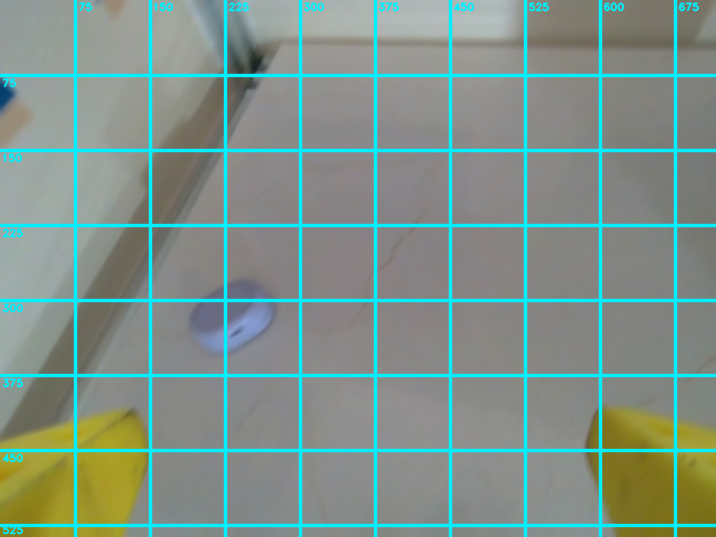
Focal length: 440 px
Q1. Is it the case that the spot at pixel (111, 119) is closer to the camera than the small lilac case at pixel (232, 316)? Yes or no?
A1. No.

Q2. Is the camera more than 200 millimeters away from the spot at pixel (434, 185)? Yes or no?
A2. Yes.

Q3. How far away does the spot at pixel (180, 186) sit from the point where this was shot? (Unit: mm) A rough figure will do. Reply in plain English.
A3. Depth: 433 millimeters.

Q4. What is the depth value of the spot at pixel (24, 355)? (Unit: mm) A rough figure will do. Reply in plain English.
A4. Roughly 345 millimeters from the viewpoint.

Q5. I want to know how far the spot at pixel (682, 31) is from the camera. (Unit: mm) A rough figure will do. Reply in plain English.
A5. 389 millimeters or so.

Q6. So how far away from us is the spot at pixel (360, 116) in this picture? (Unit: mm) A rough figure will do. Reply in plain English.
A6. The spot at pixel (360, 116) sits about 420 millimeters away.

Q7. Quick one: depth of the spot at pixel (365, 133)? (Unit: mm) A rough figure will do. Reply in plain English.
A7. The spot at pixel (365, 133) sits about 408 millimeters away.

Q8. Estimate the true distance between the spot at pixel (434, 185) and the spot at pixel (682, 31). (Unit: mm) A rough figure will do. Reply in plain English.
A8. Estimated: 268 millimeters.

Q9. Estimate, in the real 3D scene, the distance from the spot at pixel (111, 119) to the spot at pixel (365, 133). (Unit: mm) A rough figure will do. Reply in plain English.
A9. Close to 225 millimeters.

